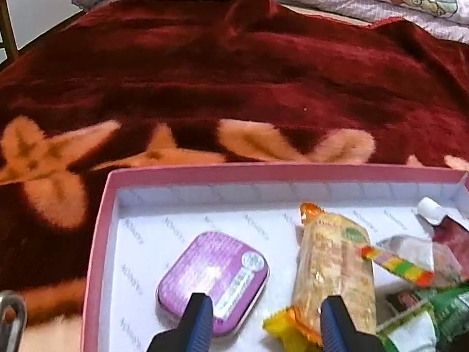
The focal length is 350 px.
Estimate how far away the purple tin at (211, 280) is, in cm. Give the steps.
Actual size ≈ 4.7 cm
Edge pixels: (178, 259), (252, 306)
Size in pixels = √((252 − 178)² + (306 − 259)²) = 88 px
Depth = focal length × actual size / size in pixels = 350 × 4.7 / 88 = 18.7 cm
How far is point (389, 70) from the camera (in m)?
0.511
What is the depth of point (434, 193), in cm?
26.4
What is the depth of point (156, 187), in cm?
21.5
